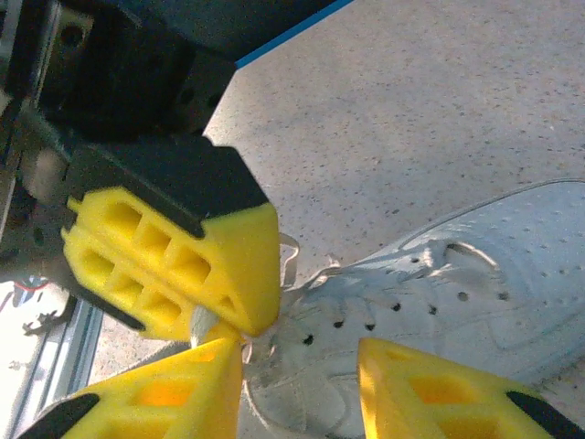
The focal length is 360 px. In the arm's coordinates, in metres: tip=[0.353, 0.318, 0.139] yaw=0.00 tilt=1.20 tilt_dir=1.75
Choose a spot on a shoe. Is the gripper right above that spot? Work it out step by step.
Shoe: at (480, 290)
Going straight down, the gripper lands at: (403, 437)
Offset right in the picture ≈ 0.052 m
Offset up in the picture ≈ 0.036 m
Picture right, in the arm's axes = (cos(yaw), sin(yaw)) = (cos(0.00), sin(0.00)) = (1.000, 0.000)
Picture up, in the arm's axes = (-sin(yaw), cos(yaw)) = (0.000, 1.000)
Move = offset right · picture right + offset up · picture up = 0.052 · (1.000, 0.000) + 0.036 · (0.000, 1.000) = (0.052, 0.036) m
New position = tip + move = (0.353, 0.318) + (0.052, 0.036) = (0.405, 0.354) m
Length of the move = √(0.052² + 0.036²) = 0.063 m
Lined up (within 0.02 m)? 0.063 ≥ 0.02, so no
